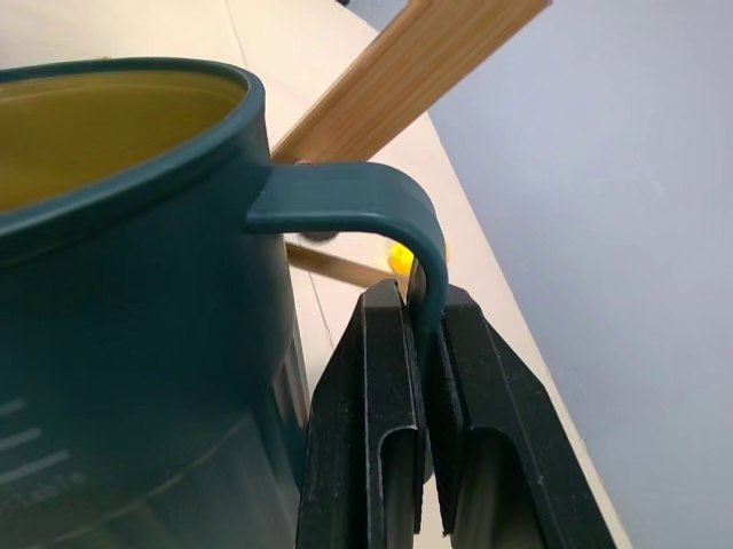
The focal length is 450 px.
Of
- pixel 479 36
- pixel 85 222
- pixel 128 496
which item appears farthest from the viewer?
pixel 479 36

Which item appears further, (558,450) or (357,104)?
(357,104)

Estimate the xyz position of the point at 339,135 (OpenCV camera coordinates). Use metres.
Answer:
(-0.006, -0.044, 0.142)

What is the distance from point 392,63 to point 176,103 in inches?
2.39

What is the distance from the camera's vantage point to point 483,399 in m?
0.06

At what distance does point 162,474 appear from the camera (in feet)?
0.24

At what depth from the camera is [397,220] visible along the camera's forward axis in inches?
2.52

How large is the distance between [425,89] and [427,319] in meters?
0.09

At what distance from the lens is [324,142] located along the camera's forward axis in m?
0.14

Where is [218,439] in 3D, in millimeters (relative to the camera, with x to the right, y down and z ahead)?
(-24, 28, 77)

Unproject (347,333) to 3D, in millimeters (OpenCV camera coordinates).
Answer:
(-2, 10, 76)

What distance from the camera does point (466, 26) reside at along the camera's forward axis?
12.0cm

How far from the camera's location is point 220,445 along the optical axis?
7.8 cm

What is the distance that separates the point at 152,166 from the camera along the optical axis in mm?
53

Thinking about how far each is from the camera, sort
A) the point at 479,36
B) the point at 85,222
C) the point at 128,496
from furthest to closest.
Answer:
1. the point at 479,36
2. the point at 128,496
3. the point at 85,222

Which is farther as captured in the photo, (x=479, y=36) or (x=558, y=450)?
(x=479, y=36)

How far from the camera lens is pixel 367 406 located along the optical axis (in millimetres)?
60

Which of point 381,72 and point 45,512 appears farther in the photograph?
point 381,72

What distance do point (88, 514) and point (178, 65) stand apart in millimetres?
84

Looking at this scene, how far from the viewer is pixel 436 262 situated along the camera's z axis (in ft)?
0.22

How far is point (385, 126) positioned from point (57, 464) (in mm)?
118

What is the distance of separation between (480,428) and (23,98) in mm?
112

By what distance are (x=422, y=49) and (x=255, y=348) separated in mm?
95
